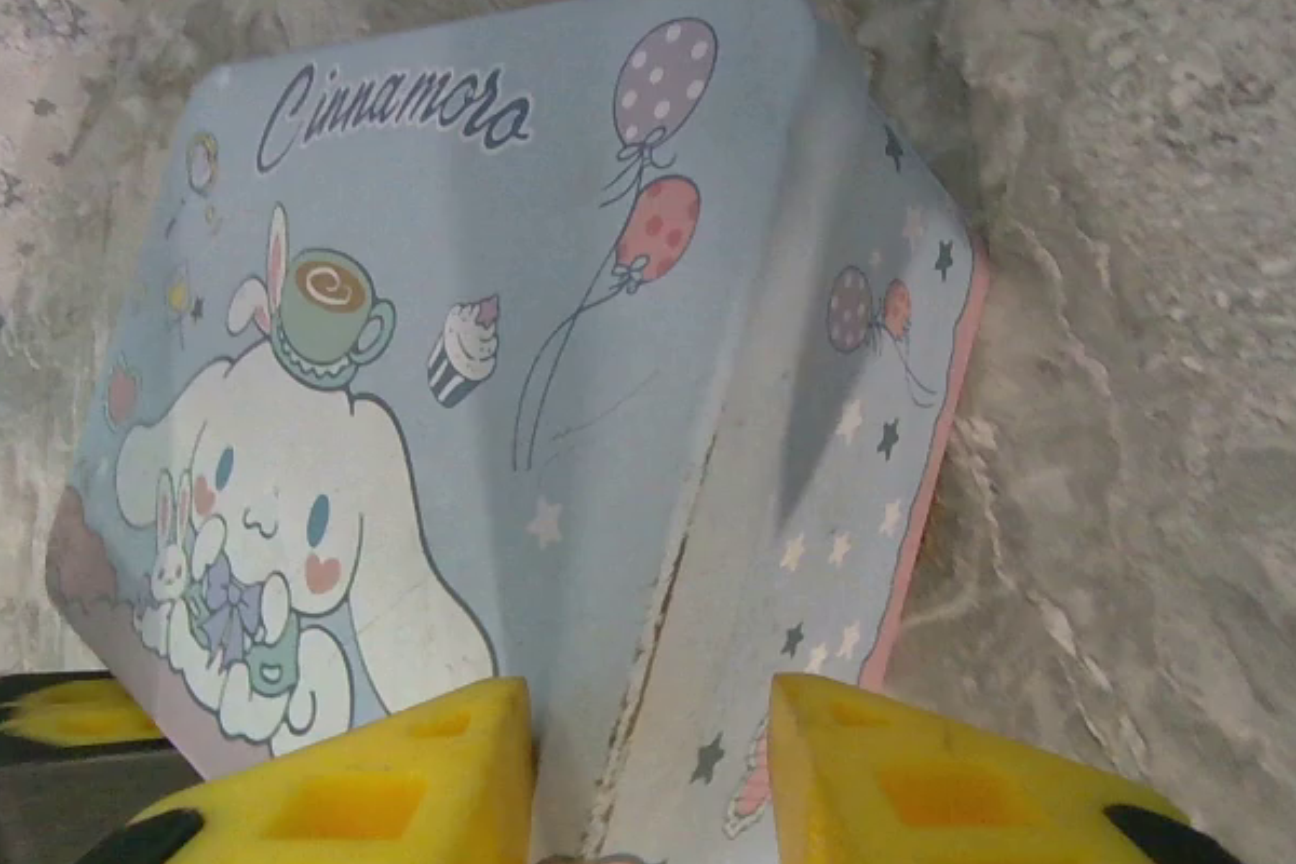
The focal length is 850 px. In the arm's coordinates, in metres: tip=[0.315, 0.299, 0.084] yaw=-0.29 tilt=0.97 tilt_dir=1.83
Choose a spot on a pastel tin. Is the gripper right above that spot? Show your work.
Pastel tin: at (541, 346)
Where the gripper would land: (656, 719)
Offset right in the picture ≈ -0.008 m
Offset up in the picture ≈ 0.045 m
Picture right, in the arm's axes = (cos(yaw), sin(yaw)) = (cos(-0.29), sin(-0.29)) = (0.958, -0.286)
Picture up, in the arm's axes = (-sin(yaw), cos(yaw)) = (0.286, 0.958)
Move = offset right × picture right + offset up × picture up = -0.008 × (0.958, -0.286) + 0.045 × (0.286, 0.958) = (0.005, 0.045) m
New position = tip + move = (0.315, 0.299) + (0.005, 0.045) = (0.320, 0.344) m
Distance to move = √(0.005² + 0.045²) = 0.045 m
Lined up (within 0.02 m)? 0.045 ≥ 0.02, so no
